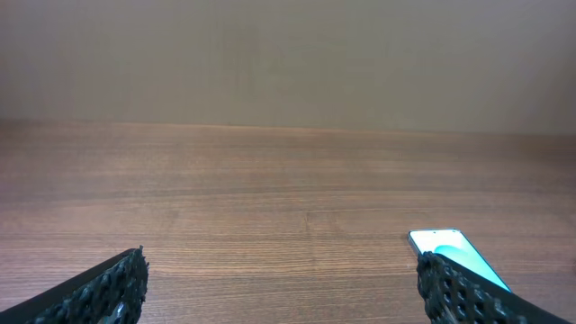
how far forward must the claw go to be level with the phone at <443, 243>
Report lengths in mm. No need to be exact.
Answer:
About 194 mm along the axis.
How far is the phone at <443, 243> displaced sideways from the gripper fingers (mm)? No need to be exact.
Answer:
Estimate: 182 mm right.
